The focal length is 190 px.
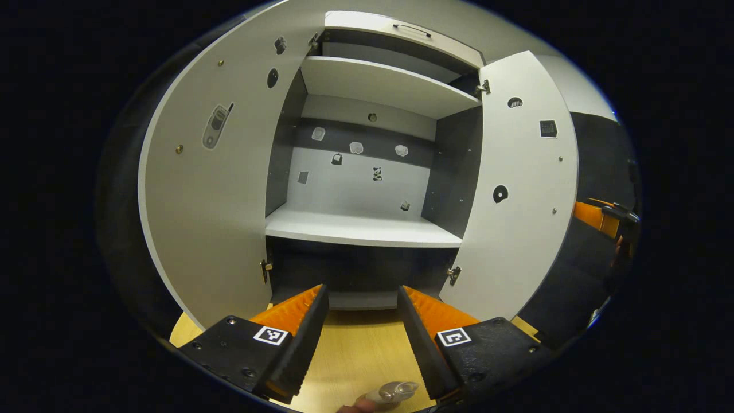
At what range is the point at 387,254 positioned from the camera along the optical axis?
24.19 inches

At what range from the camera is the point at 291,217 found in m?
0.398

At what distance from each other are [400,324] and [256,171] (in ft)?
1.776

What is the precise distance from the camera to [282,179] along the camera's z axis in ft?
1.519

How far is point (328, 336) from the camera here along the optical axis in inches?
13.69

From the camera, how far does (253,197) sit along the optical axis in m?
0.241

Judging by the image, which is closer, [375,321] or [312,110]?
[375,321]

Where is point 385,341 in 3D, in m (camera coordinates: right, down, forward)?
(0.046, 0.378, 0.353)

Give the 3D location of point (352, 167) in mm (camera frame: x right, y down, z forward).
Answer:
(-48, -160, 587)

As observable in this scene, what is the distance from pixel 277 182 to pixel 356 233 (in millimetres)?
255

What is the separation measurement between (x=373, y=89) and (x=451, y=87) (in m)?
0.229

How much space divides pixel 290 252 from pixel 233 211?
1.274ft

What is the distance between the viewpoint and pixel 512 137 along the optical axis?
0.847 ft

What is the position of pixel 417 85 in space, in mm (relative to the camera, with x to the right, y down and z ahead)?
(132, -373, 364)

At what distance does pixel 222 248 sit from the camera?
0.156m

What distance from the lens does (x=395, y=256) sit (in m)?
0.609

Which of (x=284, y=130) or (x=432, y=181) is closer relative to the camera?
(x=284, y=130)

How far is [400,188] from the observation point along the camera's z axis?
637 mm

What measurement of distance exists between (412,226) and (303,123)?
0.498 metres

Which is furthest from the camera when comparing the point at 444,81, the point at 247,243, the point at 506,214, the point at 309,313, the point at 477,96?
the point at 444,81

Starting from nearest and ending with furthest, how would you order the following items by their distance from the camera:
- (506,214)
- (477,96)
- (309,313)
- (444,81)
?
(309,313)
(506,214)
(477,96)
(444,81)

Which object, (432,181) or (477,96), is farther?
(432,181)

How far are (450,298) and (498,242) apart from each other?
0.196 m
